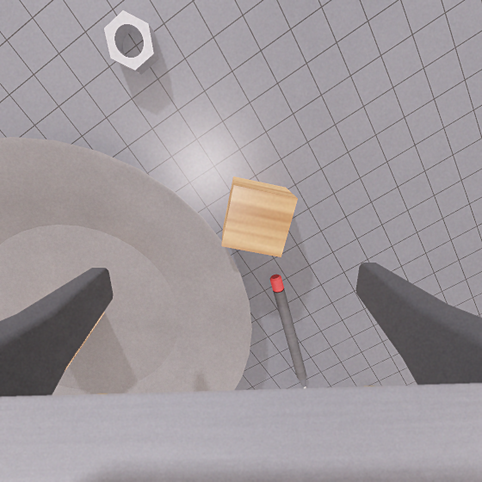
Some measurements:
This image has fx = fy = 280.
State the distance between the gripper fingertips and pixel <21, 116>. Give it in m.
0.137 meters.
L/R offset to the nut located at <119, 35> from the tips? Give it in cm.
5.1 centimeters to the left.
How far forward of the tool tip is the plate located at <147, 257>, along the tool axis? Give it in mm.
56 millimeters.
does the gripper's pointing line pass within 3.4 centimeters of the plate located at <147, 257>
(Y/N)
N.
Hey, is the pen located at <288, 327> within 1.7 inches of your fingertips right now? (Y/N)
N.
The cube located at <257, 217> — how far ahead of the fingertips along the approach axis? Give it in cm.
3.0 centimeters.
